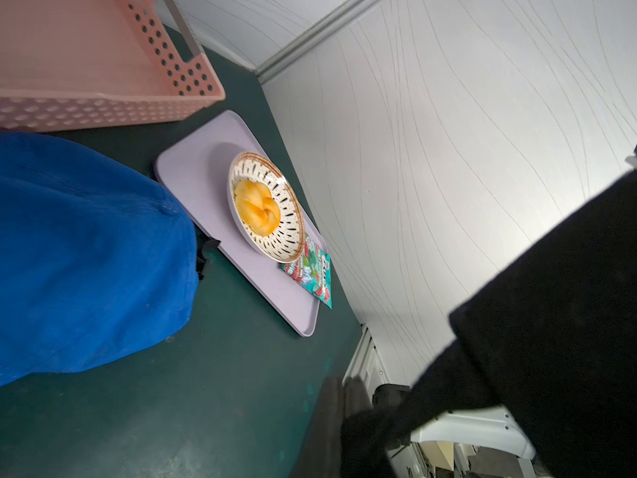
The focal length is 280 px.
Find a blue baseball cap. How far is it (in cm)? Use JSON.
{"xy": [77, 280], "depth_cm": 19.1}
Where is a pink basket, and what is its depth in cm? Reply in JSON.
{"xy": [61, 63], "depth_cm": 29.0}
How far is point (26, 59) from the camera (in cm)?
26.4
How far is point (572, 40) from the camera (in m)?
0.56
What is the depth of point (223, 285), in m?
0.40
